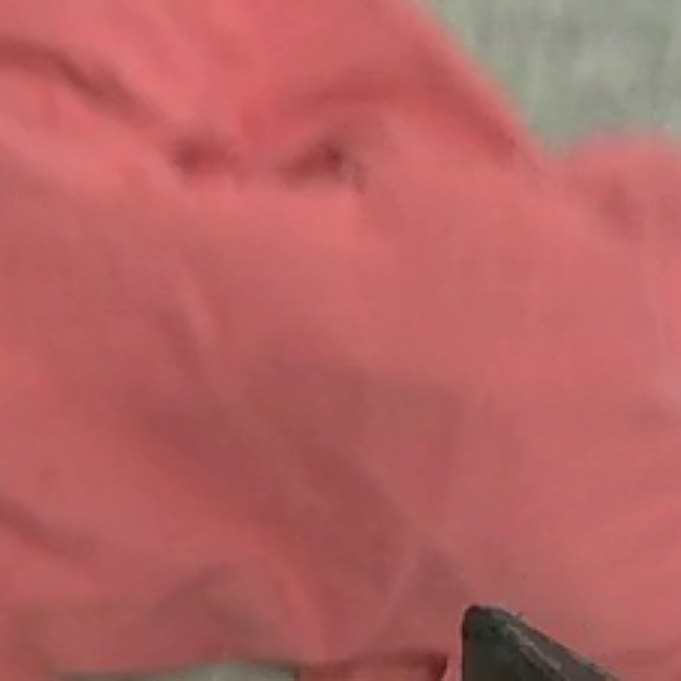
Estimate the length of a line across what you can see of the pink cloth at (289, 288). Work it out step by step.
Physical size ≈ 22.3 cm
Opposite edges: (55, 680), (442, 34)
Size in the image = √((442 − 55)² + (680 − 34)²) = 753 px
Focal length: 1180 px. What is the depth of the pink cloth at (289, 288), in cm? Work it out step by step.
Distance from the camera = focal length × physical size ÷ size in the image = 1180 × 22.3 ÷ 753 = 34.9 cm
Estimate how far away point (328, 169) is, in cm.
33.8
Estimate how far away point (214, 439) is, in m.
0.329
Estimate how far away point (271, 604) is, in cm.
33.3
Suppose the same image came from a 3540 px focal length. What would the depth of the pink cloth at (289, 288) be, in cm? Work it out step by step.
Distance from the camera = focal length × physical size ÷ size in the image = 3540 × 22.3 ÷ 753 = 104.8 cm
